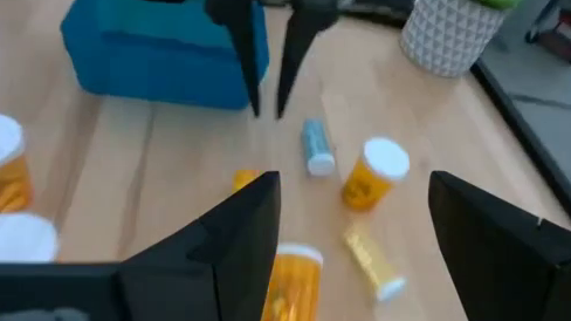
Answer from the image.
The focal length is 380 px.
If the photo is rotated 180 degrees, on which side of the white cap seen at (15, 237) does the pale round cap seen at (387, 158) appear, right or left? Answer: left
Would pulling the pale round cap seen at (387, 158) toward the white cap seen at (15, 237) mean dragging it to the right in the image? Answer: no
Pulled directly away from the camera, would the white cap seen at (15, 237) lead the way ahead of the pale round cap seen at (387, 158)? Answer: no
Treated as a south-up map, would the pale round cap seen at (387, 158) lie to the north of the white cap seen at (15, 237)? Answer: no
